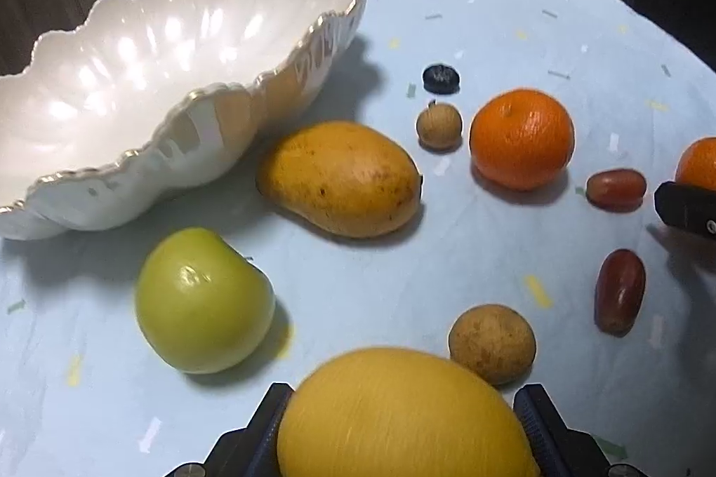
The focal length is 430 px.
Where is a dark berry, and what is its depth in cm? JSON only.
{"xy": [441, 76], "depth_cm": 22.8}
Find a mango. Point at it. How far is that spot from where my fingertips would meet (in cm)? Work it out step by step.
Where the fingertips would meet: pixel (405, 394), depth: about 13.1 cm
Mango: pixel (340, 179), depth: about 15.4 cm
Ahead = object depth - fingertip depth = 15.4 - 13.1 = 2.3 cm
Right of the fingertips: about -2.4 cm
Down from the fingertips: about -7.3 cm
Straight-line distance = sqrt(ahead^2 + right^2 + down^2) = sqrt(2.3^2 + (-2.4)^2 + (-7.3)^2) = 8.0 cm
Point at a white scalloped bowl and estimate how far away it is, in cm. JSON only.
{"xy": [151, 84], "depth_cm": 25.7}
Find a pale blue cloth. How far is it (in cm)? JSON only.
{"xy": [551, 36], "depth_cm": 27.5}
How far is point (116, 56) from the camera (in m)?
0.257
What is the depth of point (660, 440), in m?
0.123
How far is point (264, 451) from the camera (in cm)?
8.3
